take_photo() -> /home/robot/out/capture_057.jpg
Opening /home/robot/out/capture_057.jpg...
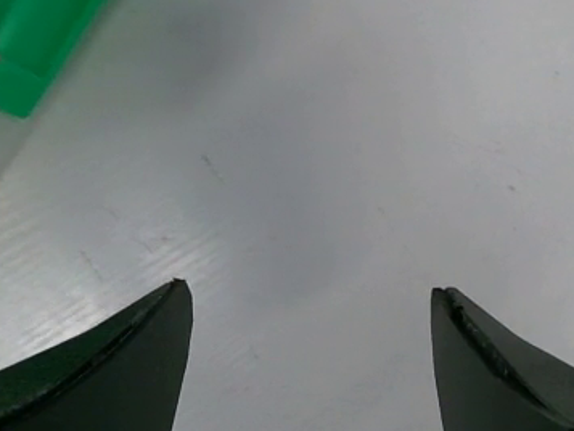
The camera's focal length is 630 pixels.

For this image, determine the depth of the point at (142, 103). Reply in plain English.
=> The camera is separated from the point at (142, 103) by 26.0 centimetres.
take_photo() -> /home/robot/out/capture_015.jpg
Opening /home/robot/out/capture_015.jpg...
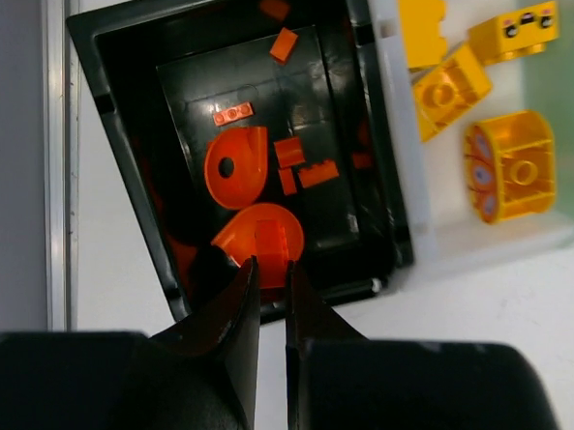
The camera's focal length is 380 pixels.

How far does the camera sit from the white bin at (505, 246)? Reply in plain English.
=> The depth of the white bin at (505, 246) is 21.9 centimetres.
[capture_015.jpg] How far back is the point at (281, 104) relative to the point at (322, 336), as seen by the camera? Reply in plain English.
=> From the viewpoint, the point at (281, 104) is farther than the point at (322, 336) by approximately 15.7 centimetres.
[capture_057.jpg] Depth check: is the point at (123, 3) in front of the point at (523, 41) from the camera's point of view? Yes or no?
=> yes
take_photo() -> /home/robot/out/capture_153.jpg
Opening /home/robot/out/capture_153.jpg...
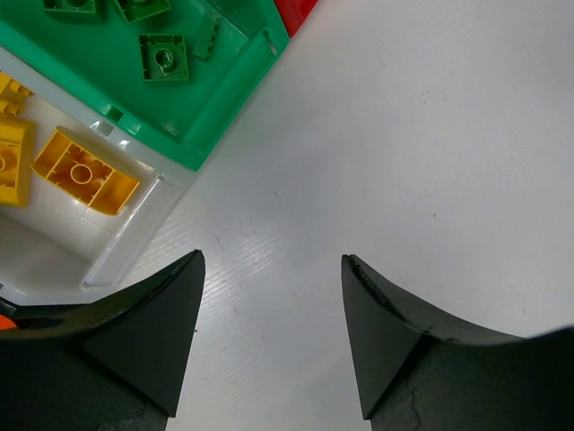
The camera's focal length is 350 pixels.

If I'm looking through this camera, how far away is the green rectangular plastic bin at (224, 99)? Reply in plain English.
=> The picture puts the green rectangular plastic bin at (224, 99) at a depth of 24.2 centimetres.
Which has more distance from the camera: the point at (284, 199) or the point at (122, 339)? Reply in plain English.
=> Between the point at (284, 199) and the point at (122, 339), the one that lies farther from the camera is the point at (284, 199).
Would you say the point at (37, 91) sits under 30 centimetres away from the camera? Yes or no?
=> yes
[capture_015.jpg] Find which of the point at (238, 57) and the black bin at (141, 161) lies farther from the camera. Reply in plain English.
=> Of the point at (238, 57) and the black bin at (141, 161), the camera is farther from the point at (238, 57).
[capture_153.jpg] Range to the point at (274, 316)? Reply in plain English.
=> Measured from the camera, the point at (274, 316) is 33.3 centimetres away.
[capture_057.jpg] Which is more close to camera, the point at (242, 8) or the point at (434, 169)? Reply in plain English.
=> Between the point at (242, 8) and the point at (434, 169), the lens is nearest to the point at (242, 8).
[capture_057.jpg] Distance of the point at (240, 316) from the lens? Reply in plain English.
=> The z-distance from the camera to the point at (240, 316) is 29.5 centimetres.
